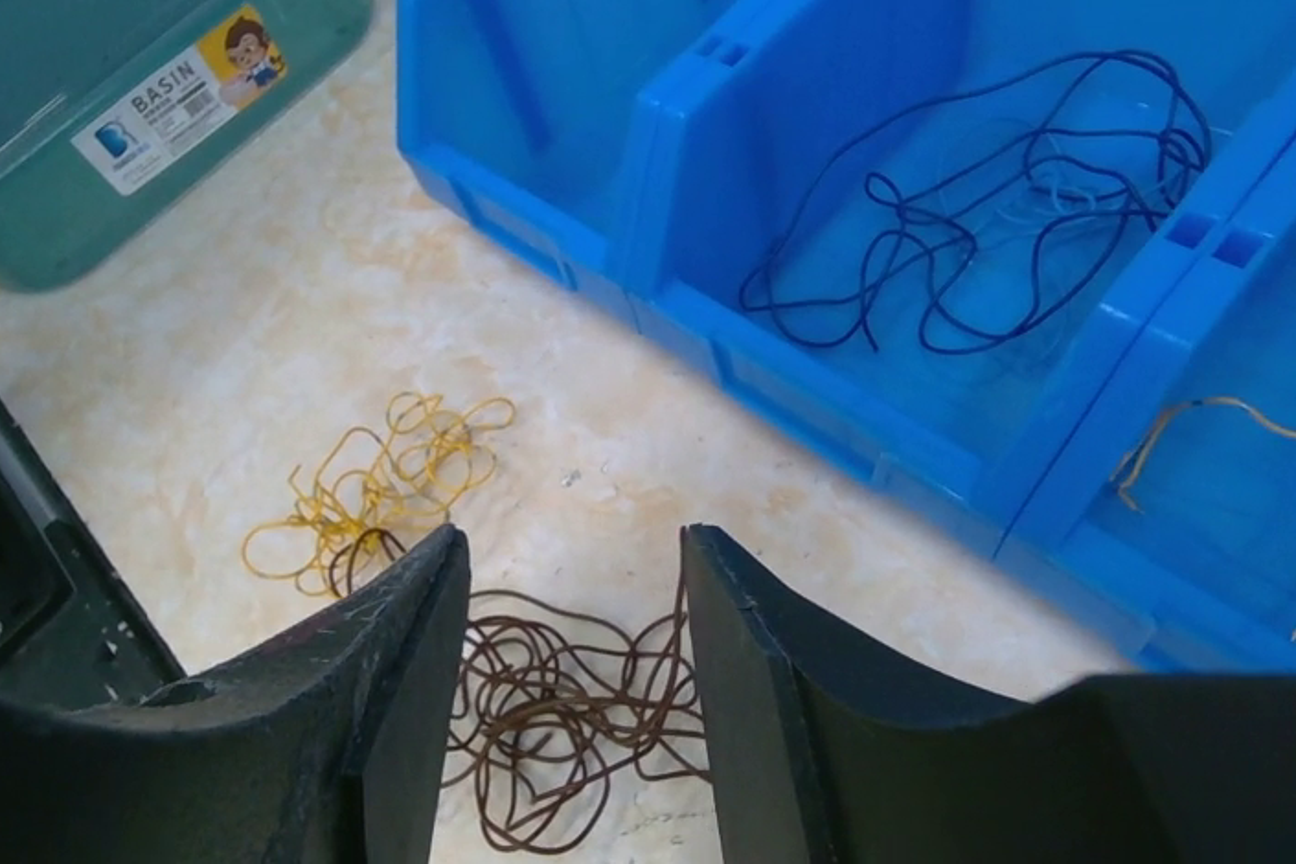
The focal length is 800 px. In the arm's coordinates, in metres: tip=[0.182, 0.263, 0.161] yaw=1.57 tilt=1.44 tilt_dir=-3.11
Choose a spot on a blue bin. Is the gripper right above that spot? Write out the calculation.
Blue bin: at (1291, 497)
Going straight down, the gripper lands at: (695, 715)
Offset right in the image ≈ 0.198 m
Offset up in the image ≈ 0.054 m
Image right, in the arm's axes = (cos(yaw), sin(yaw)) = (cos(1.57), sin(1.57)) = (0.001, 1.000)
Image up, in the arm's axes = (-sin(yaw), cos(yaw)) = (-1.000, 0.001)
Move = offset right × image right + offset up × image up = 0.198 × (0.001, 1.000) + 0.054 × (-1.000, 0.001) = (-0.054, 0.198) m
Target = tip + move = (0.182, 0.263) + (-0.054, 0.198) = (0.128, 0.461) m
Length of the move = √((-0.054)² + 0.198²) = 0.205 m
Lined up (within 0.02 m)? 0.205 ≥ 0.02, so no
